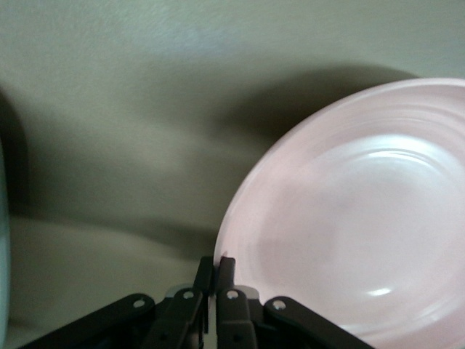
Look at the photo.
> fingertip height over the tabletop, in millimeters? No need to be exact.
The drop is 27 mm.
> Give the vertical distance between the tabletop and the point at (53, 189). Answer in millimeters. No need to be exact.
It's 0 mm up.
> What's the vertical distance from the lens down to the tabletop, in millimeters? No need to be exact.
It's 155 mm up.
